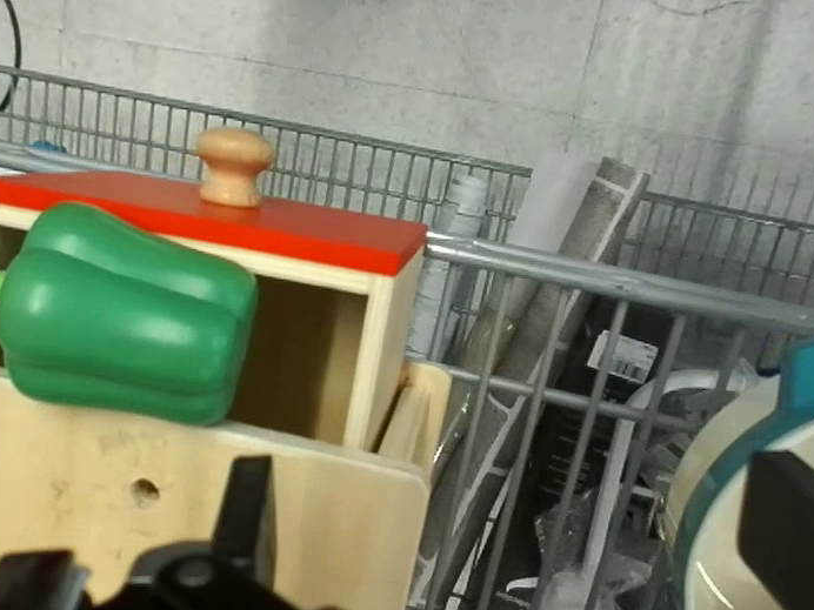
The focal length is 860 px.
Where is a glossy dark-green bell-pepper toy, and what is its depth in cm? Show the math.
Position in the image: (120, 308)
Opposite edges: (71, 404), (141, 231)
Size in the image = √((141 − 71)² + (404 − 231)²) = 187 px
True size ≈ 4.5 cm
Depth = focal length × true size ÷ size in the image = 860 × 4.5 ÷ 187 = 20.7 cm
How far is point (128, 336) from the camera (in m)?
0.19
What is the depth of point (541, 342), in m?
0.83
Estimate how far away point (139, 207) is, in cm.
21.9
